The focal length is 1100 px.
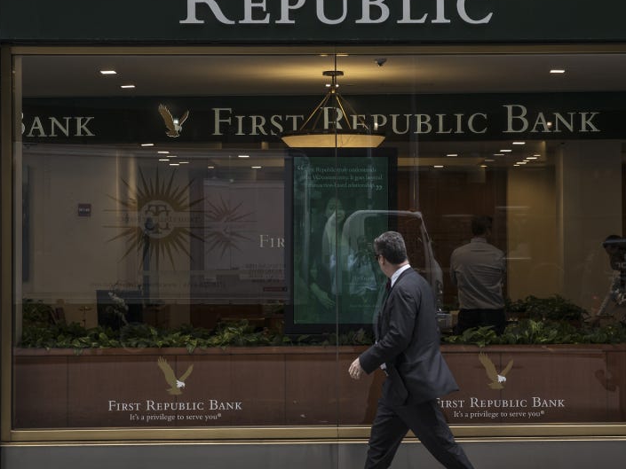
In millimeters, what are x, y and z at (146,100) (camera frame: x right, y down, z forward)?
(-1299, -1047, 8647)

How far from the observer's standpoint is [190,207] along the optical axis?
8.72 m

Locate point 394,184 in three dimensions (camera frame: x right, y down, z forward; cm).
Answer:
(64, -39, 859)

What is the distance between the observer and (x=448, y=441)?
6930 millimetres

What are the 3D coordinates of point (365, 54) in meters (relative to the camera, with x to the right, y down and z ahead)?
(0.40, -1.38, 8.38)

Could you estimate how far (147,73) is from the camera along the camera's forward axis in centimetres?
859

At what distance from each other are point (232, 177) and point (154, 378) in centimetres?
166

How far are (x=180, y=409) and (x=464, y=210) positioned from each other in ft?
8.75

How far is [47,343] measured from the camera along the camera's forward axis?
859cm

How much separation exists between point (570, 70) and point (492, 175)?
3.33ft

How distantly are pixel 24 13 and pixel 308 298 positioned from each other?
300 cm

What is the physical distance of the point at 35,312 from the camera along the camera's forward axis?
8589mm

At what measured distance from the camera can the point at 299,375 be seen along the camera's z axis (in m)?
8.47

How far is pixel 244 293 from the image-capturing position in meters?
8.67

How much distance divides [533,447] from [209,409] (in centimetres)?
246

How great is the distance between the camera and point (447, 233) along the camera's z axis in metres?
8.58

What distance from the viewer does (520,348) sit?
8491 mm

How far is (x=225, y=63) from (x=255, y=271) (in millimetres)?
1638
